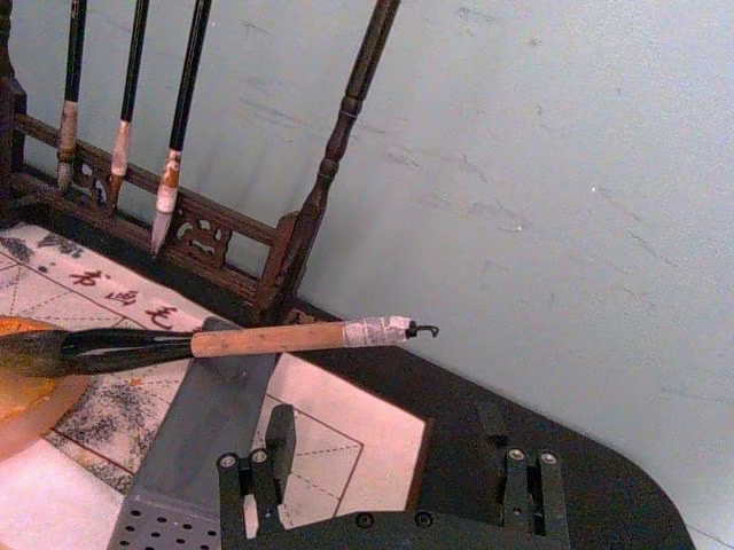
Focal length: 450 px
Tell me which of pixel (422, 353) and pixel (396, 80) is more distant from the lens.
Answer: I think pixel (422, 353).
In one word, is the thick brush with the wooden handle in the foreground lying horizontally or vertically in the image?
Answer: Horizontally
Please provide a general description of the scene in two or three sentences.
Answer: Several calligraphy brushes hang from a dark wooden rack in front of a pale wall, and a thicker brush with a wooden handle lies across a grey object in the foreground. Beneath it is a light sheet printed with grid lines and Chinese characters, resting on a black surface. A black gripper is visible at the bottom of the view.
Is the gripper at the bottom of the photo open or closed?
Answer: The gripper is open.
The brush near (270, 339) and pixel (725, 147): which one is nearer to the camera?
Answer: The brush near (270, 339) is nearer.
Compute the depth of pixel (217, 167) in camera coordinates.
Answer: It's about 0.444 m away.
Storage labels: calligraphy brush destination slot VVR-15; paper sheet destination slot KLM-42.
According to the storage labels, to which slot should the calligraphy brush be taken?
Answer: The calligraphy brush should be taken to slot VVR-15.
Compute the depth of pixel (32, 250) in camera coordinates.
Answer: Its depth is about 0.373 m.
